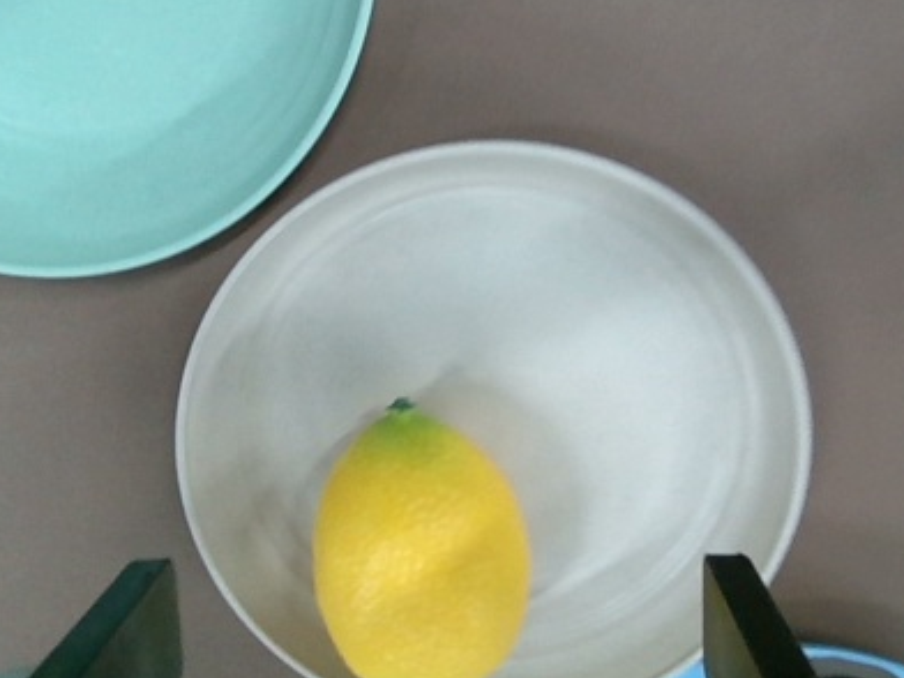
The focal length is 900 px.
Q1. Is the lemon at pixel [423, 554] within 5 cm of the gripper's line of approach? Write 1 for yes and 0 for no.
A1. 1

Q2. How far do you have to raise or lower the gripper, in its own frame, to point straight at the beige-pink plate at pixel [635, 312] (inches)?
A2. For the arm to point straight at the beige-pink plate at pixel [635, 312], its up/down shift in the tool frame is 0.9 in up.

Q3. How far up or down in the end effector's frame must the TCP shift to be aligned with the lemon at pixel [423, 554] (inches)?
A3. For the arm to point straight at the lemon at pixel [423, 554], its up/down shift in the gripper's own frame is 1.3 in down.

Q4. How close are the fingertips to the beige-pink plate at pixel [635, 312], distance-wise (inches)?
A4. The beige-pink plate at pixel [635, 312] is 5.4 in away.

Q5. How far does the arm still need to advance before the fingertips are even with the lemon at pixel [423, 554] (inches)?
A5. Approx. 3.0 in.

